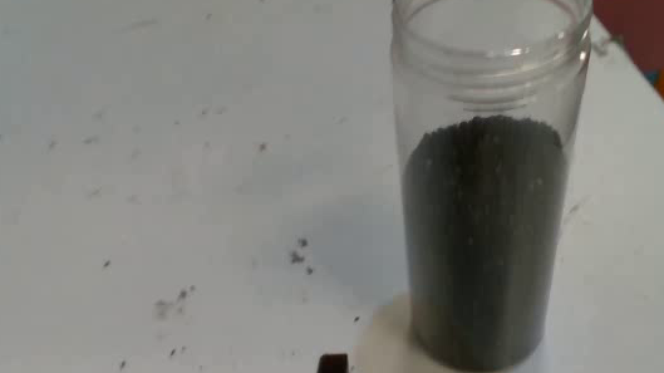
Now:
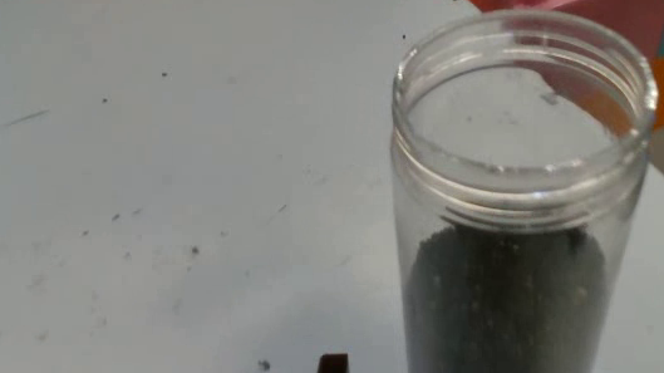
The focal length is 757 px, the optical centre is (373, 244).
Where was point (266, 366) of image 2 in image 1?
[304, 243]
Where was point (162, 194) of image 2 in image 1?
[243, 98]
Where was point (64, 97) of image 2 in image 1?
[175, 10]
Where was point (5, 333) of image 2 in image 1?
[103, 192]
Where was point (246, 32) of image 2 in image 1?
out of view
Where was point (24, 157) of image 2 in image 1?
[135, 57]
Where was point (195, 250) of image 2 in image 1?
[262, 146]
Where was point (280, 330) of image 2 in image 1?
[320, 218]
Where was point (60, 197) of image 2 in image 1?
[160, 92]
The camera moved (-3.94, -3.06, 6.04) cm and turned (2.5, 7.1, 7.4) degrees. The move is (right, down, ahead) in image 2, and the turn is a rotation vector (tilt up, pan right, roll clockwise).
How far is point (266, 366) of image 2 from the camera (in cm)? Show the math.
Match in image 1: (304, 243)
Lens distortion: small
With the camera's turn undone = (304, 243) rotated by (-2.5, -7.1, -7.4) degrees = (211, 292)
Parallax in y = 292 − 366 = -74 px
Pixels from centre = 292 − 244 = 48 px
Depth = (focal length × move down − pixels from centre × move ahead) ÷ parallax = (757 × (-3.06) − 48 × 6.04) ÷ (-74) = (-2316.42 − 289.92) ÷ (-74) = -2606.34 ÷ (-74) = 35.2 cm
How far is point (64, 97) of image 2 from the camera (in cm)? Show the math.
Match in image 1: (175, 10)
Lens distortion: small
With the camera's turn undone = (175, 10) rotated by (-2.5, -7.1, -7.4) degrees = (46, 71)
Parallax in y = 71 − 97 = -26 px
Pixels from centre = 71 − 244 = -173 px
Depth = (focal length × move down − pixels from centre × move ahead) ÷ parallax = (757 × (-3.06) − (-173) × 6.04) ÷ (-26) = (-2316.42 − (-1044.92)) ÷ (-26) = -1271.5 ÷ (-26) = 48.9 cm
